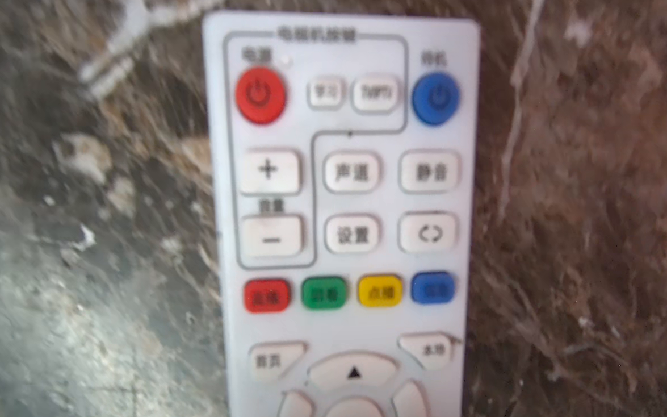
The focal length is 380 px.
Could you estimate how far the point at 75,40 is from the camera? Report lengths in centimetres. 12.3
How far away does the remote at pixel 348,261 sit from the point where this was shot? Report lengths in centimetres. 6.9
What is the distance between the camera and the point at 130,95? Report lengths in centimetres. 12.3
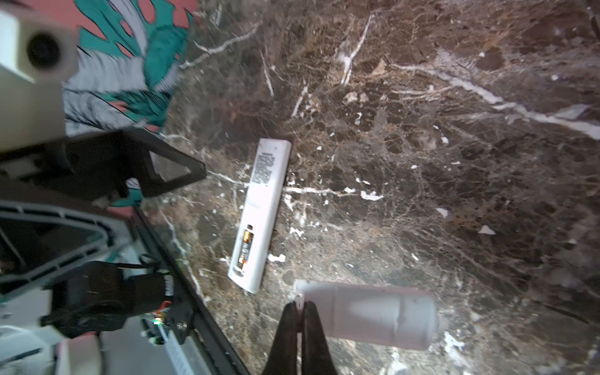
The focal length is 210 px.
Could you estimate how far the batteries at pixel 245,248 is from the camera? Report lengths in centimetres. 27.0
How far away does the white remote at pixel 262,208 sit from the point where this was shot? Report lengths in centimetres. 25.9
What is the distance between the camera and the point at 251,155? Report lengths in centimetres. 31.5
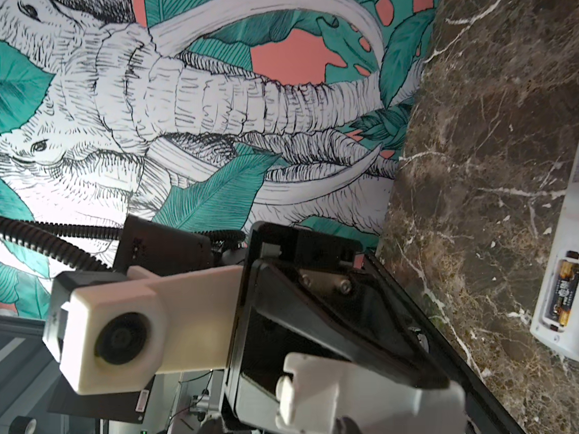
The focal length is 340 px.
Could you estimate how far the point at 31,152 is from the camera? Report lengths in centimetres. 67.8
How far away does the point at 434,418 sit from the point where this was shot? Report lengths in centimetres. 10.1
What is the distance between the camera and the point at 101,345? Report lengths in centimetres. 11.9
